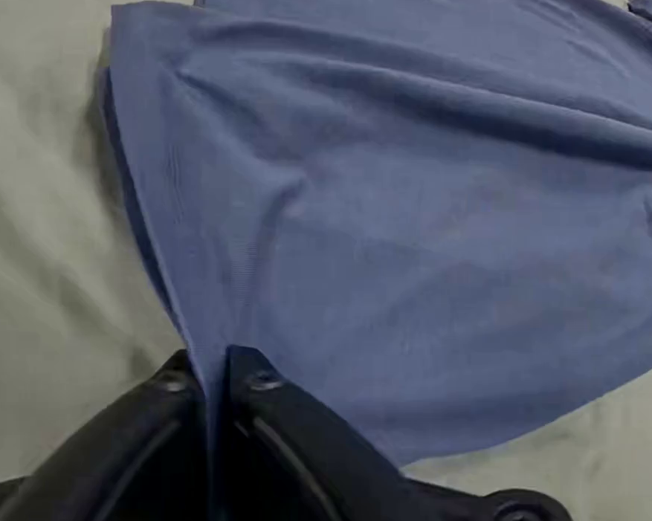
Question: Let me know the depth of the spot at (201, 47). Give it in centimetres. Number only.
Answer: 17

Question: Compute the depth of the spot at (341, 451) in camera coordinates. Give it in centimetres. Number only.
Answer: 9

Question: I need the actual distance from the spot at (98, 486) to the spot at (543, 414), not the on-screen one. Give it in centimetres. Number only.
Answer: 18

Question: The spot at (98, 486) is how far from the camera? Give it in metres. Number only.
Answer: 0.07

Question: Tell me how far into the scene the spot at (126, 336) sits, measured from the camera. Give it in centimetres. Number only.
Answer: 12

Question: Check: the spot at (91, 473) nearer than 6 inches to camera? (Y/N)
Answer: Y

